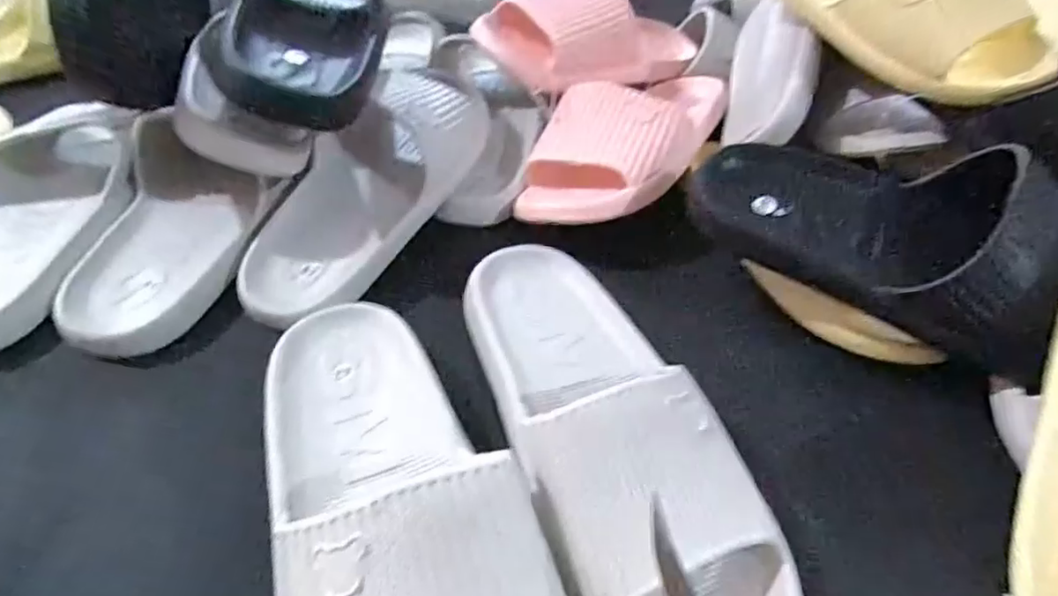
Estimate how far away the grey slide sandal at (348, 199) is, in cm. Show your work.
Endpoints: (460, 82), (254, 320)
True span: about 22.4 cm
Span in the image = sqrt((460 - 254)^2 + (320 - 82)^2) = 315 px
Focal length: about 610 px
Depth = focal length * true span / span in the image = 610 * 22.4 / 315 = 43.4 cm
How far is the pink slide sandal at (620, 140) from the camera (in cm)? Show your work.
Endpoints: (514, 215), (725, 85)
True span: about 20.5 cm
Span in the image = sqrt((725 - 514)^2 + (215 - 85)^2) = 248 px
Depth = focal length * true span / span in the image = 610 * 20.5 / 248 = 50.4 cm
